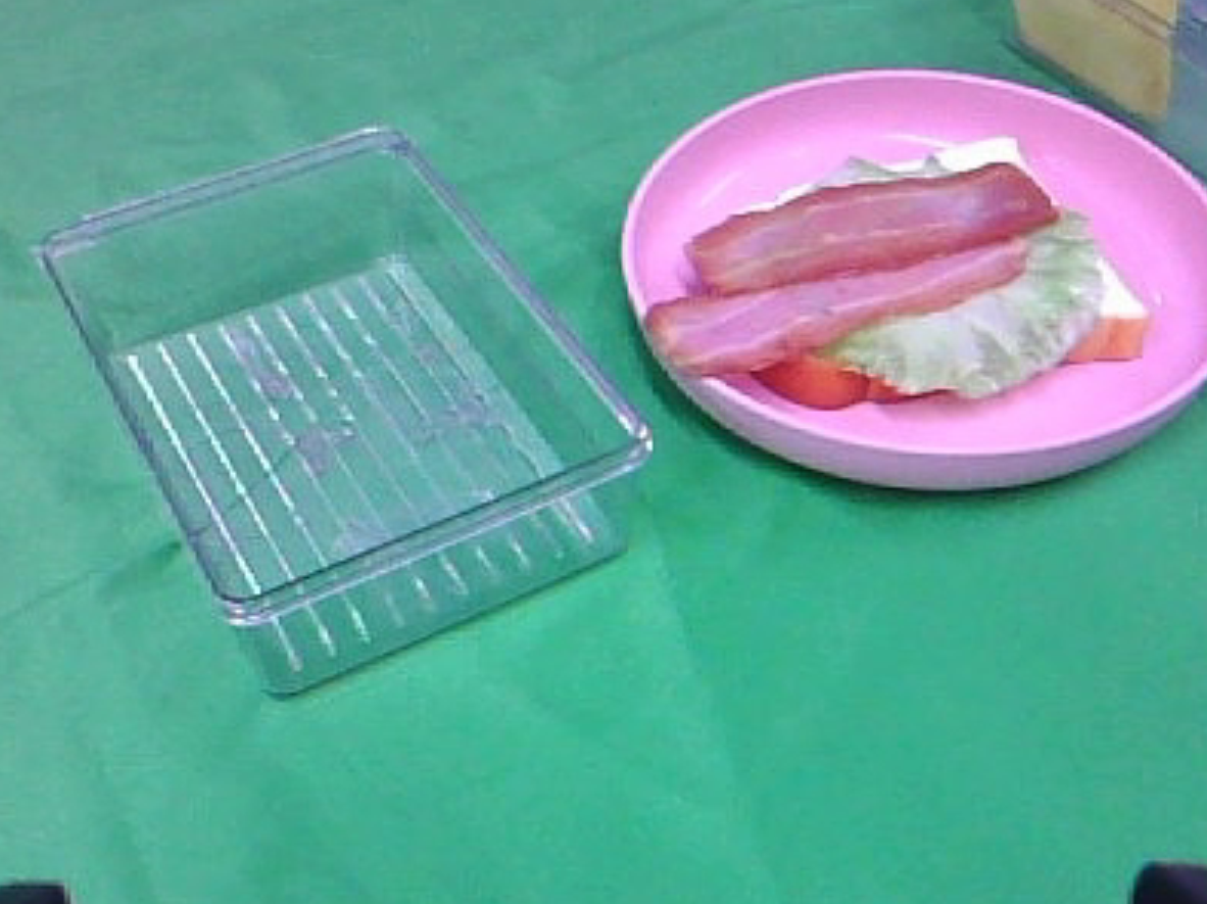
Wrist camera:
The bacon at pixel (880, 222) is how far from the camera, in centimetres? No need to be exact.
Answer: 53 centimetres
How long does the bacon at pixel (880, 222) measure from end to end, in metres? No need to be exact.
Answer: 0.13 metres
